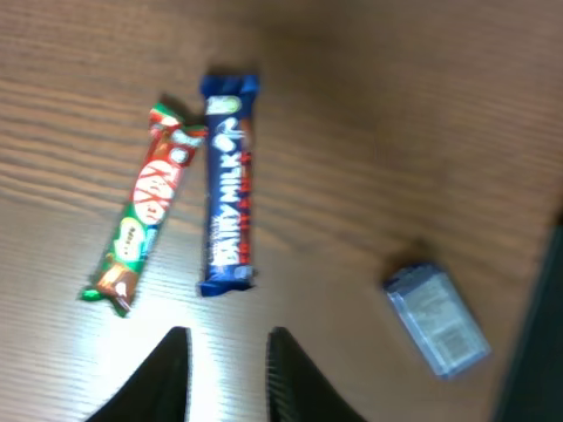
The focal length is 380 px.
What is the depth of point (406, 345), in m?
0.285
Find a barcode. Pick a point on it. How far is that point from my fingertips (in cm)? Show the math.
Where the fingertips would meet: pixel (222, 346), depth ≈ 9.5 cm
Barcode: pixel (453, 345), depth ≈ 26.1 cm
Forward = object depth − fingertip depth = 26.1 − 9.5 = 16.6 cm
Right of the fingertips ≈ 15.8 cm
Down from the fingertips ≈ 5.9 cm
Straight-line distance = √(forward² + right² + down²) = √(16.6² + 15.8² + 5.9²) = 23.7 cm
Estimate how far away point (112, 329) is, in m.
0.278
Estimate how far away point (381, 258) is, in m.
0.276
